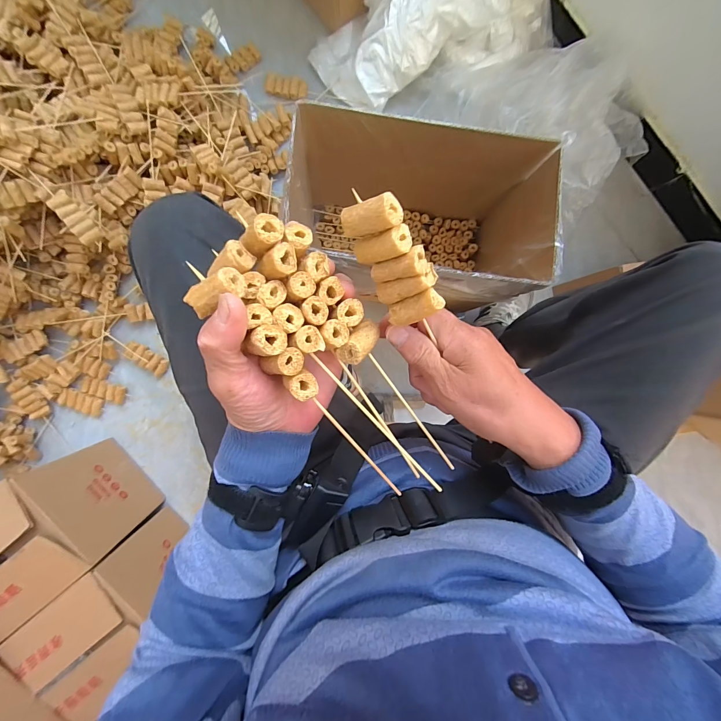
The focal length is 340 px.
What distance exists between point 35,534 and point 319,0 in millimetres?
1120

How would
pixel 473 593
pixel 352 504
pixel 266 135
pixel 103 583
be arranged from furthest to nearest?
pixel 266 135
pixel 103 583
pixel 352 504
pixel 473 593

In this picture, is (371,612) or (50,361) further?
(50,361)

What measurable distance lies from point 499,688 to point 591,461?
0.472 feet

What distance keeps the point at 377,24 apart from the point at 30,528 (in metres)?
1.08

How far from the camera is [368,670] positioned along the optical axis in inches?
7.21

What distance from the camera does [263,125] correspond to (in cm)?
71.4

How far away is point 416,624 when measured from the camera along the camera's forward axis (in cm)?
20.3

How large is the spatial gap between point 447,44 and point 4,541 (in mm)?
1223

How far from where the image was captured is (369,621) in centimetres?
21.3

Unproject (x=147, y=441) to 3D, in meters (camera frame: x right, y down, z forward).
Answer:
(-0.498, 0.189, 0.784)

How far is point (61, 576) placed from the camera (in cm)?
54.1

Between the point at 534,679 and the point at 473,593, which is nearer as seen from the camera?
the point at 534,679

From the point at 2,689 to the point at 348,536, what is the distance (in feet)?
2.23

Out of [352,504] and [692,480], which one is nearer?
[352,504]

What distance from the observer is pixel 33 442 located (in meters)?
0.74

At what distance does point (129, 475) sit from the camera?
2.394 feet

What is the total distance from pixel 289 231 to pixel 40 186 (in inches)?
27.21

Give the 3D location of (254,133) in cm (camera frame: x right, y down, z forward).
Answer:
(-22.6, -48.6, 71.8)

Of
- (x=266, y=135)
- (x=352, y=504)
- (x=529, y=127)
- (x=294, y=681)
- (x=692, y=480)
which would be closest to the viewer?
(x=294, y=681)

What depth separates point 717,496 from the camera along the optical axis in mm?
837

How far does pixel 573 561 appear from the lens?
26.7cm

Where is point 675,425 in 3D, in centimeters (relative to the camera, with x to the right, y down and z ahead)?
(30.8, 6.3, 32.8)
